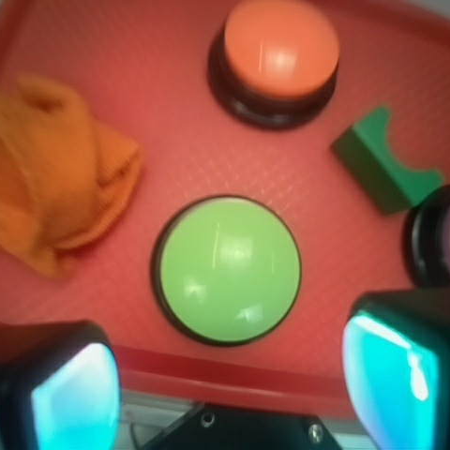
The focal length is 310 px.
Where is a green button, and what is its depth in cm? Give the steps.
Position in the image: (227, 267)
Edge pixels: (225, 195), (225, 346)
Apparent span = 346 - 195 = 151 px
True span ≈ 7.4 cm
Depth = focal length · true span / apparent span = 310 · 7.4 / 151 = 15.2 cm
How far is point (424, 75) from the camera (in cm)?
22.7
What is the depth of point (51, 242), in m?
0.14
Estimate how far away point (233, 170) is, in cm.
19.3
